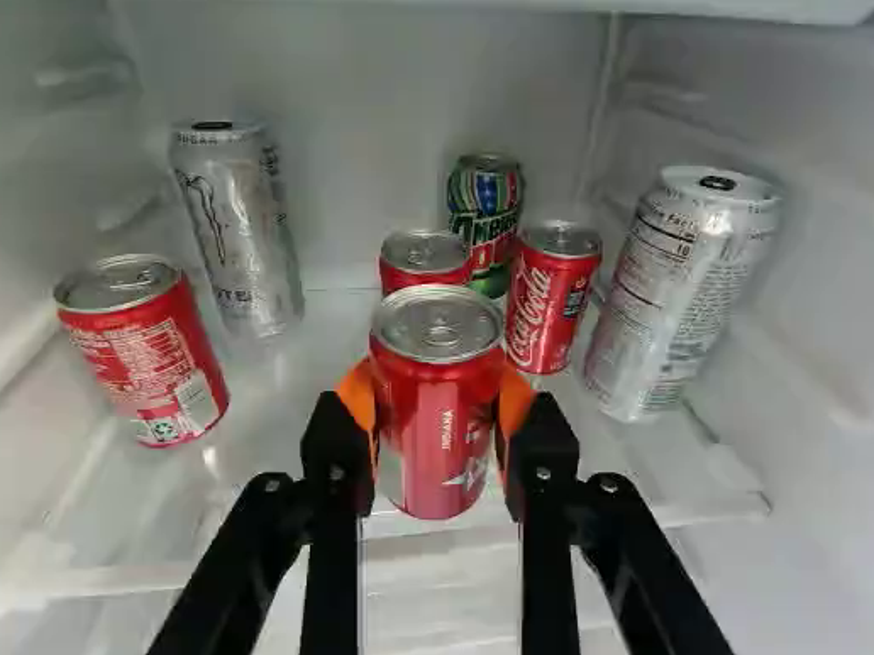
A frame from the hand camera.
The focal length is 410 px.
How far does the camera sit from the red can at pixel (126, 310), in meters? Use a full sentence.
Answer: In camera coordinates, the red can at pixel (126, 310) has a depth of 0.190 m.
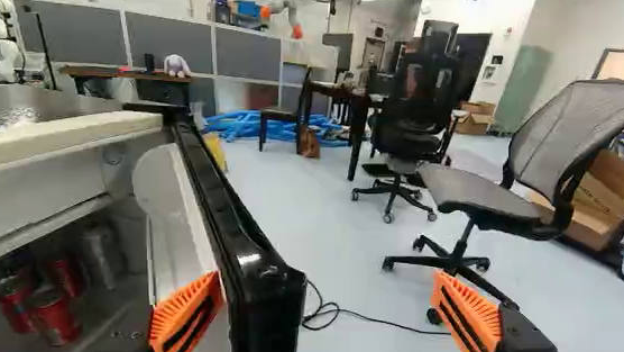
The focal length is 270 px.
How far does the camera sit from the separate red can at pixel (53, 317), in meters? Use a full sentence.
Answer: In camera coordinates, the separate red can at pixel (53, 317) has a depth of 0.461 m.
